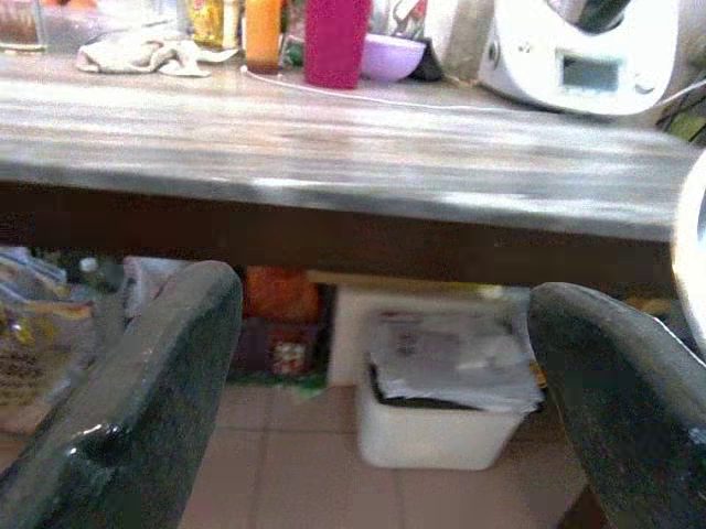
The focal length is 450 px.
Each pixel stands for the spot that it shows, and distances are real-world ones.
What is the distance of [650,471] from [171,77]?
0.652 meters

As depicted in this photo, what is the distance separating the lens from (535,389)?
2.662 ft

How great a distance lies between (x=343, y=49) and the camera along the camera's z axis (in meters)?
0.625

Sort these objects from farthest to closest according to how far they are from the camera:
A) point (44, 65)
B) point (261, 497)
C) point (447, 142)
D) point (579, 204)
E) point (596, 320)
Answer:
point (261, 497), point (44, 65), point (447, 142), point (579, 204), point (596, 320)

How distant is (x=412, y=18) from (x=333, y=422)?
804 mm

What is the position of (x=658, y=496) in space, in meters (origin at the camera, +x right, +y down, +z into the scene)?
(0.043, 0.033, 0.064)

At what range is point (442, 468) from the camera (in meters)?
0.898

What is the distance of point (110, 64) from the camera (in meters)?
0.555

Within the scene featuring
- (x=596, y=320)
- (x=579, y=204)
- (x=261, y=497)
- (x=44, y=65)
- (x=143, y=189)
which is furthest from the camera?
(x=261, y=497)

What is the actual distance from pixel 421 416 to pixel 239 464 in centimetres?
36.1

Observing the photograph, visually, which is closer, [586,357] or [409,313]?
[586,357]

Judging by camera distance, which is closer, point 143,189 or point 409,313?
point 143,189

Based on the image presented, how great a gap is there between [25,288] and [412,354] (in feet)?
2.294

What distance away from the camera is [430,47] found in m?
0.804

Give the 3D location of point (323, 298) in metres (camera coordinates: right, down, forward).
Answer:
(-0.072, 0.075, 0.979)

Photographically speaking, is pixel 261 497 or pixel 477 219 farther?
pixel 261 497

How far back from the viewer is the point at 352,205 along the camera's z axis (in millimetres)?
347

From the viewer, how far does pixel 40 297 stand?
804 millimetres

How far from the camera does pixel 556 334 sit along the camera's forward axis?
0.300 ft

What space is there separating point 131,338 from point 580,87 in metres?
0.793

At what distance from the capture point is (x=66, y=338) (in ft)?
2.737

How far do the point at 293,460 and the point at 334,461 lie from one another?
0.262 feet

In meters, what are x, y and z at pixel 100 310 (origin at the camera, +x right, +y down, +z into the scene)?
(-0.482, 0.088, 0.843)
